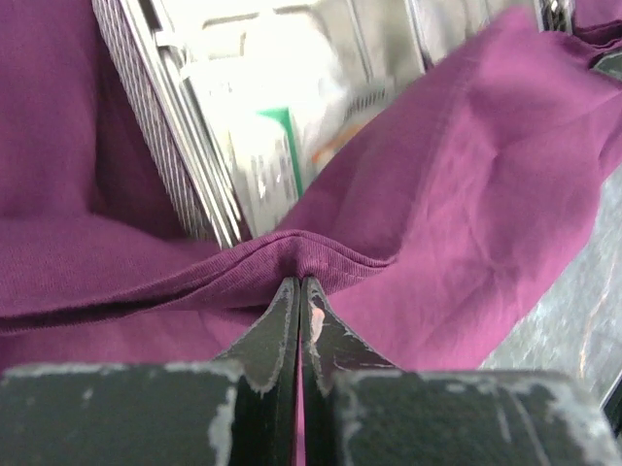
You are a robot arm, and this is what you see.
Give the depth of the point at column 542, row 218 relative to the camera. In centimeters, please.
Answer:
31.7 cm
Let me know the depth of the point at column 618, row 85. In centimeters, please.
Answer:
33.5 cm
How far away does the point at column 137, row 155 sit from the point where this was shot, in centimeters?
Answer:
20.9 cm
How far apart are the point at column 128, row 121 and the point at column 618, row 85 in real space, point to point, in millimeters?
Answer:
365 mm
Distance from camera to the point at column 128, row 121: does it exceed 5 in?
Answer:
yes
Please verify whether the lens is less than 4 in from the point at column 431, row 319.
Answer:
no
